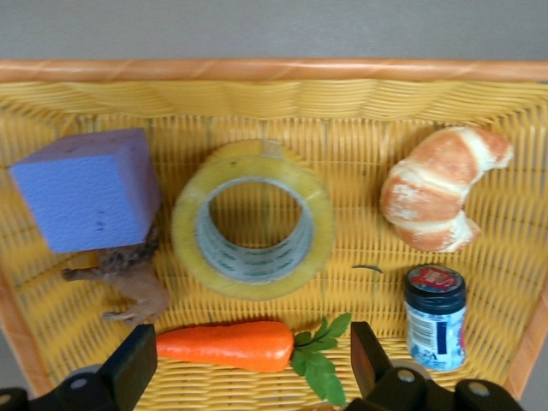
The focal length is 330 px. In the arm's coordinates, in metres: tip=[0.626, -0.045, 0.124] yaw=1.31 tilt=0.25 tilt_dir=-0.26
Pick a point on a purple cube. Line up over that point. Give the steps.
Purple cube: pixel (90, 190)
Spot straight below the gripper: (261, 224)
Gap right in the image ≈ -0.095 m
Gap up in the image ≈ 0.055 m
Image right, in the arm's axes = (cos(yaw), sin(yaw)) = (cos(1.31), sin(1.31)) = (0.258, 0.966)
Image up, in the arm's axes = (-sin(yaw), cos(yaw)) = (-0.966, 0.258)
Move = gap right * image right + gap up * image up = -0.095 * (0.258, 0.966) + 0.055 * (-0.966, 0.258) = (-0.078, -0.078) m
Target = tip + move = (0.626, -0.045) + (-0.078, -0.078) = (0.548, -0.123) m
Distance to move = sqrt((-0.078)^2 + (-0.078)^2) = 0.110 m
Already lined up (within 0.02 m)? 0.110 >= 0.02, so no
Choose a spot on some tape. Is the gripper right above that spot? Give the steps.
Tape: pixel (255, 274)
Spot straight below the gripper: (261, 224)
Gap right in the image ≈ -0.004 m
Gap up in the image ≈ -0.024 m
Image right, in the arm's axes = (cos(yaw), sin(yaw)) = (cos(1.31), sin(1.31)) = (0.258, 0.966)
Image up, in the arm's axes = (-sin(yaw), cos(yaw)) = (-0.966, 0.258)
Move = gap right * image right + gap up * image up = -0.004 * (0.258, 0.966) + (-0.024) * (-0.966, 0.258) = (0.022, -0.010) m
Target = tip + move = (0.626, -0.045) + (0.022, -0.010) = (0.648, -0.055) m
Distance to move = sqrt(0.022^2 + (-0.010)^2) = 0.024 m
Lined up (within 0.02 m)? 0.024 >= 0.02, so no
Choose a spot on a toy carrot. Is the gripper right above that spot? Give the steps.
Toy carrot: pixel (259, 346)
Spot straight below the gripper: (261, 224)
Gap right in the image ≈ -0.003 m
Gap up in the image ≈ -0.104 m
Image right, in the arm's axes = (cos(yaw), sin(yaw)) = (cos(1.31), sin(1.31)) = (0.258, 0.966)
Image up, in the arm's axes = (-sin(yaw), cos(yaw)) = (-0.966, 0.258)
Move = gap right * image right + gap up * image up = -0.003 * (0.258, 0.966) + (-0.104) * (-0.966, 0.258) = (0.100, -0.030) m
Target = tip + move = (0.626, -0.045) + (0.100, -0.030) = (0.726, -0.075) m
Distance to move = sqrt(0.100^2 + (-0.030)^2) = 0.104 m
Lined up (within 0.02 m)? 0.104 >= 0.02, so no
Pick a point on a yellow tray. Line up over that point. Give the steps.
Yellow tray: pixel (353, 116)
Spot straight below the gripper: (261, 224)
Gap right in the image ≈ 0.069 m
Gap up in the image ≈ 0.089 m
Image right, in the arm's axes = (cos(yaw), sin(yaw)) = (cos(1.31), sin(1.31)) = (0.258, 0.966)
Image up, in the arm's axes = (-sin(yaw), cos(yaw)) = (-0.966, 0.258)
Move = gap right * image right + gap up * image up = 0.069 * (0.258, 0.966) + 0.089 * (-0.966, 0.258) = (-0.068, 0.090) m
Target = tip + move = (0.626, -0.045) + (-0.068, 0.090) = (0.558, 0.045) m
Distance to move = sqrt((-0.068)^2 + 0.090^2) = 0.113 m
Already lined up (within 0.02 m)? 0.113 >= 0.02, so no
